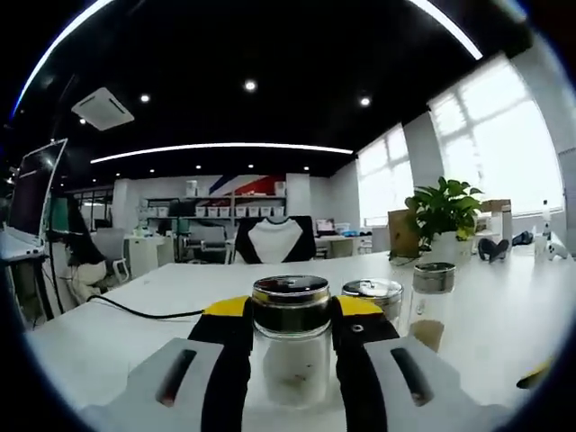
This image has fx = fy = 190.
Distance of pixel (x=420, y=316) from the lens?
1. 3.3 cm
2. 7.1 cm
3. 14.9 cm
3.
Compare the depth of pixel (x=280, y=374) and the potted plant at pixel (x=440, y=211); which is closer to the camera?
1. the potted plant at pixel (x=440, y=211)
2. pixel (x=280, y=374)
2.
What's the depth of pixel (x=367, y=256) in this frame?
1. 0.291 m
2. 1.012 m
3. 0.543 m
2.
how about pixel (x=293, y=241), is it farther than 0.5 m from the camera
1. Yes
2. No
1.
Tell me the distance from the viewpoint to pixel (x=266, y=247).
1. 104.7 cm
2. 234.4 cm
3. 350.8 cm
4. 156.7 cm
1.
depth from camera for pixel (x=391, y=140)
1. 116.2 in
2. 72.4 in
1.
